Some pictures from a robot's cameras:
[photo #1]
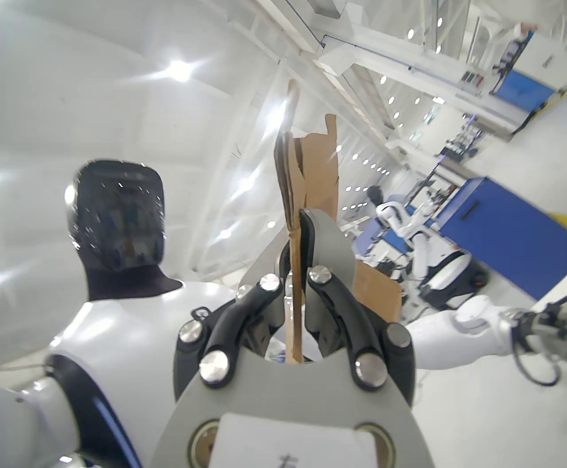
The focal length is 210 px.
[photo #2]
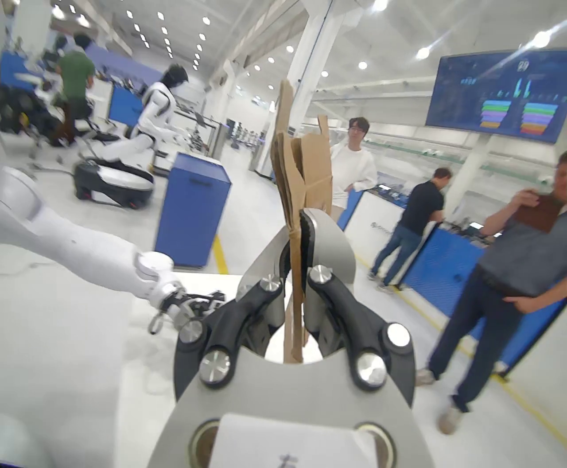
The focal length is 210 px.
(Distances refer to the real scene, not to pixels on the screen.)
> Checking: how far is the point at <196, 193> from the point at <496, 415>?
2.86 m
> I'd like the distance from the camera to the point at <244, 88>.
6.23 m
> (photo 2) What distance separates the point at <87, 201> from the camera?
2.12 m
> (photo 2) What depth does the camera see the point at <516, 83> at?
2.21 m
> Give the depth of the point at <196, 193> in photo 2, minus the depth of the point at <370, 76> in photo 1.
-4.41 m
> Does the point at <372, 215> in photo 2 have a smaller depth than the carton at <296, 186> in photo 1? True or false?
false
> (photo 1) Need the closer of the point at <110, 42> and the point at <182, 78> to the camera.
the point at <110, 42>
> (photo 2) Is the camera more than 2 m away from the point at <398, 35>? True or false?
true
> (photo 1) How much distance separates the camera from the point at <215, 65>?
3.29 m
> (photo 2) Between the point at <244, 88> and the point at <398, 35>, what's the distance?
4.27 m
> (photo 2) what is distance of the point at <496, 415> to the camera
1.46 m
